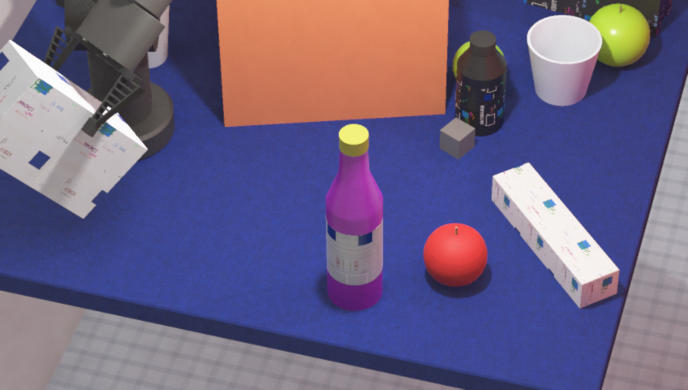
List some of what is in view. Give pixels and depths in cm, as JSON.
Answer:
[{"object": "box", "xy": [555, 235], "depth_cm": 243.3}]

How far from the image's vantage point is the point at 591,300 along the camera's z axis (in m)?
2.407

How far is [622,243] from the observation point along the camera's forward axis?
8.128ft

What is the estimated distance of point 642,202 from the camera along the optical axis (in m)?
2.523

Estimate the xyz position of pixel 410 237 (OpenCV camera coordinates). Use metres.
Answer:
(0.074, 0.047, 2.487)

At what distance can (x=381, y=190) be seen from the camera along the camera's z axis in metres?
2.541

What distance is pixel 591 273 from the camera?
2.392 metres

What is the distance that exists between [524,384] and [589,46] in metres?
0.492

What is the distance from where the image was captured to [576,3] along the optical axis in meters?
2.742

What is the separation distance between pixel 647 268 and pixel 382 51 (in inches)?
44.85

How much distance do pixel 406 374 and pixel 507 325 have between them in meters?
0.122

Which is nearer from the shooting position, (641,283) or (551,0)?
(551,0)

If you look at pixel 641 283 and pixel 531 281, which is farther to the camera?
pixel 641 283

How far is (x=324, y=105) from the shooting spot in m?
2.608

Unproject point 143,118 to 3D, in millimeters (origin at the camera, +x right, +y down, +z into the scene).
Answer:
(-231, -88, 2573)

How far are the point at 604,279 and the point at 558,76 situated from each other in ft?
1.007

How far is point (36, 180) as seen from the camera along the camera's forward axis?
2.112 m

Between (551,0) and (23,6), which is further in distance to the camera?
(23,6)
